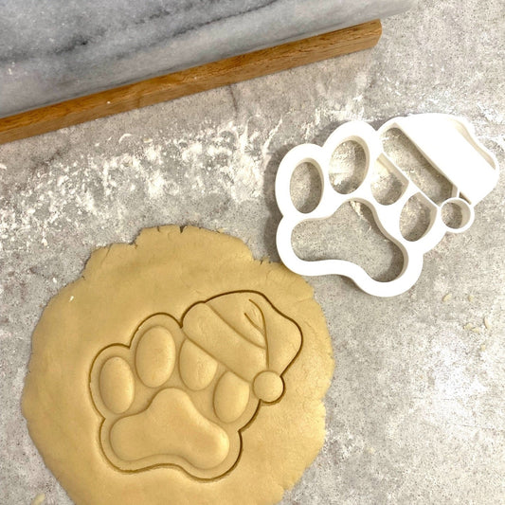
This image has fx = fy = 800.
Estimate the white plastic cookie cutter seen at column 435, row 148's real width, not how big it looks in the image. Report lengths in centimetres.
It's about 6.1 cm across.
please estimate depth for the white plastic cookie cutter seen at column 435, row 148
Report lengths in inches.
Looks like 11.9 in.
